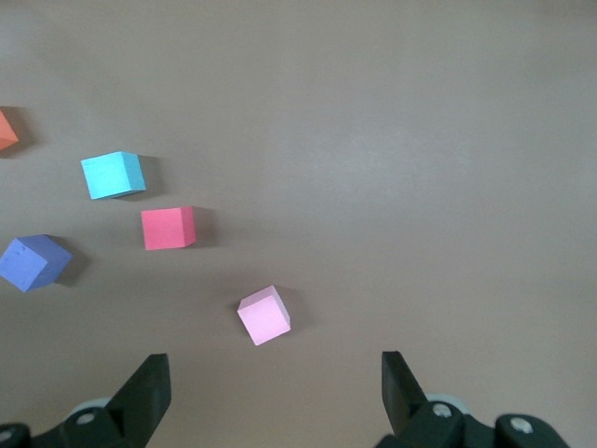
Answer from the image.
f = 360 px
The left-right offset of the red-pink block at (169, 228) with respect to the end effector is 180mm to the left.
Viewed through the wrist-mounted camera, the red-pink block at (169, 228) is displaced vertically from the gripper's boresight by 13mm up.
The approach-axis offset between the TCP and the red-pink block at (169, 228) is 376mm.
Right now, the pink block at (262, 312) is 391mm from the gripper tips.
